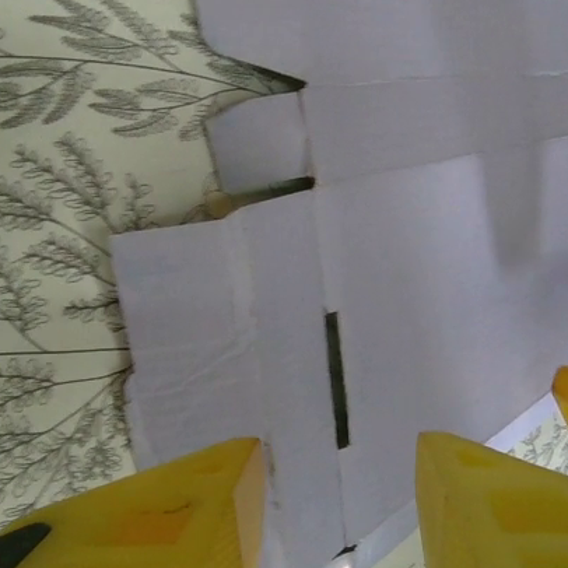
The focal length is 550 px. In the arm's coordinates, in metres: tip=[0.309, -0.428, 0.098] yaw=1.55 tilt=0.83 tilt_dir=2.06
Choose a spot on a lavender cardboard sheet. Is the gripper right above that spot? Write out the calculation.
Lavender cardboard sheet: at (458, 232)
Going straight down, the gripper lands at: (149, 375)
Offset right in the image ≈ 0.123 m
Offset up in the image ≈ 0.035 m
Image right, in the arm's axes = (cos(yaw), sin(yaw)) = (cos(1.55), sin(1.55)) = (0.021, 1.000)
Image up, in the arm's axes = (-sin(yaw), cos(yaw)) = (-1.000, 0.021)
Move = offset right * image right + offset up * image up = 0.123 * (0.021, 1.000) + 0.035 * (-1.000, 0.021) = (-0.032, 0.124) m
Goal = tip + move = (0.309, -0.428) + (-0.032, 0.124) = (0.277, -0.304) m
Length of the move = sqrt((-0.032)^2 + 0.124^2) = 0.128 m
Lined up (within 0.02 m)? 0.128 >= 0.02, so no
